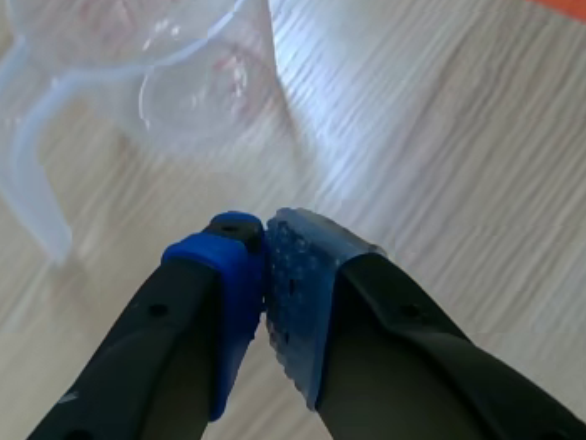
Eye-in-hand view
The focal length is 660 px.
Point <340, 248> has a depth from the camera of 10.0 cm.
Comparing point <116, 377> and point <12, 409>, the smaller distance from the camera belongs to point <116, 377>.
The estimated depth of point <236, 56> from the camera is 25.8 cm.
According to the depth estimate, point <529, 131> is 27.0 cm from the camera.
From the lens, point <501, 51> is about 28.4 cm away.
